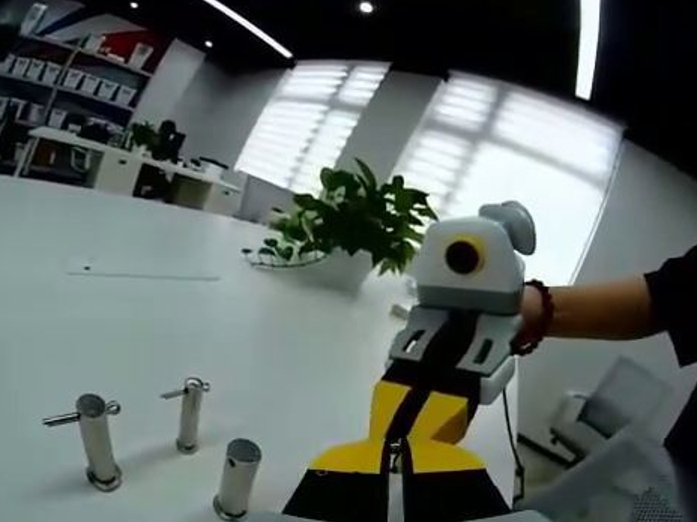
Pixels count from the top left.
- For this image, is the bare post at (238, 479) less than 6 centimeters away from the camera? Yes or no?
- no
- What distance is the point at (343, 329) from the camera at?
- 59 centimeters
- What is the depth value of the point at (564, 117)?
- 206 centimeters
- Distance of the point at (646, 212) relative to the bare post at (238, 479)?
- 283 centimeters
